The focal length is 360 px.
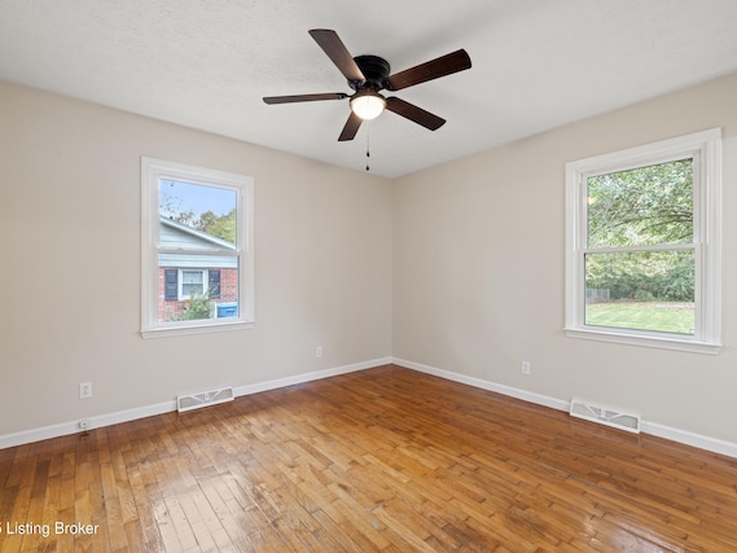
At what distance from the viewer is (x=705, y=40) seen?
85.0 inches

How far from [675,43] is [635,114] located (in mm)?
855

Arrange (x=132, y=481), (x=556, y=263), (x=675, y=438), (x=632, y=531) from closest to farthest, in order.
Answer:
(x=632, y=531)
(x=132, y=481)
(x=675, y=438)
(x=556, y=263)

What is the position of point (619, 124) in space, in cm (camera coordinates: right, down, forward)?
(216, -130, 306)

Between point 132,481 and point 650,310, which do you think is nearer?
point 132,481

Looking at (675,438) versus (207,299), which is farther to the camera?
(207,299)

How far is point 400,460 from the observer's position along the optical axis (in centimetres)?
249

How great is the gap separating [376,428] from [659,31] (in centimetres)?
331

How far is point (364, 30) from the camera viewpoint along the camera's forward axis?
2.08 metres

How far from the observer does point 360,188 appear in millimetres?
4887

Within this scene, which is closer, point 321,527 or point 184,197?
point 321,527

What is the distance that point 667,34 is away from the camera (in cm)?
211

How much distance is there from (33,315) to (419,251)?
394 centimetres

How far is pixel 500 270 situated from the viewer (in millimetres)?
3922

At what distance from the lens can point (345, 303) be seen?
4731 millimetres

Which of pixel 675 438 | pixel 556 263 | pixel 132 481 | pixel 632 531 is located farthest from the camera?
pixel 556 263

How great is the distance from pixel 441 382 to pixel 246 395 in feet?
7.29

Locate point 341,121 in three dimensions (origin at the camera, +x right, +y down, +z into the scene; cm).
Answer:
(-25, -143, 328)

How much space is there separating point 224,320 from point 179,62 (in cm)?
232

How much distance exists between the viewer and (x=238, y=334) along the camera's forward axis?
12.4 ft

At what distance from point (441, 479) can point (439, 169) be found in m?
3.56

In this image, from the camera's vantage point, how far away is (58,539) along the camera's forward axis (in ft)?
5.69

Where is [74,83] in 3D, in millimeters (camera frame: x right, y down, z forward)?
(-2184, -1434, 2660)
